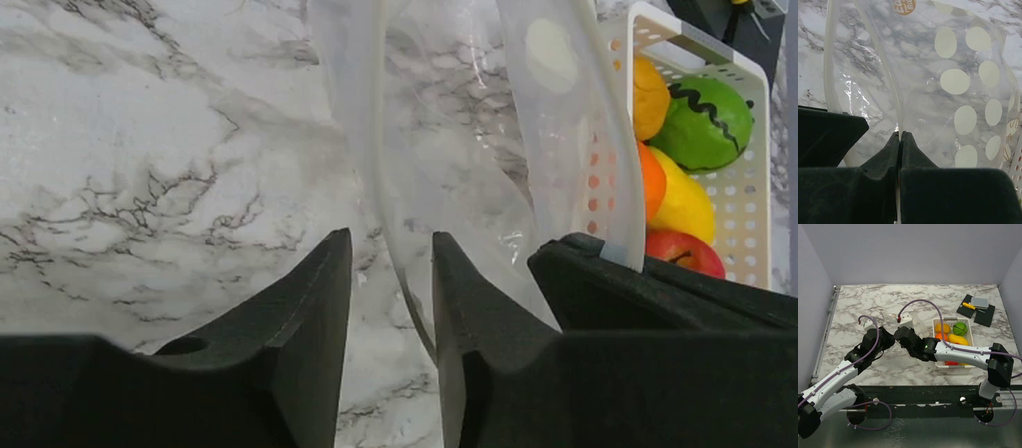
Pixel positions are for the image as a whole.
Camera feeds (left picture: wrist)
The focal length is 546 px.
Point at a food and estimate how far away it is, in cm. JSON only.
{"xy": [698, 121], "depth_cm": 42.3}
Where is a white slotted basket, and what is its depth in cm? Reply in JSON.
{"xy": [675, 43], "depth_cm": 39.4}
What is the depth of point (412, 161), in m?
0.337
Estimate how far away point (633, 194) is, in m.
0.137
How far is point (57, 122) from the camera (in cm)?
22.9
